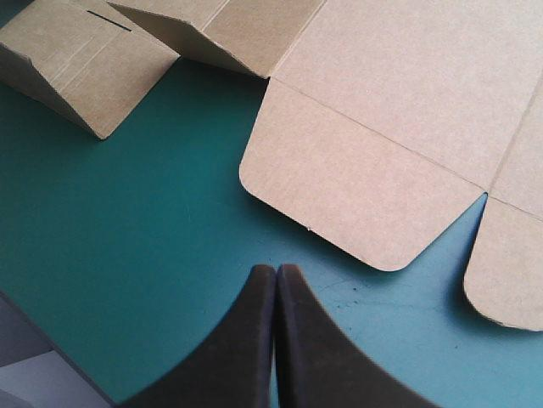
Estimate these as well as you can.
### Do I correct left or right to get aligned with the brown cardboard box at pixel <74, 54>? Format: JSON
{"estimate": "left"}

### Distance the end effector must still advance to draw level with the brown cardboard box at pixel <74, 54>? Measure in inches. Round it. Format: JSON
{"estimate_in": 12}

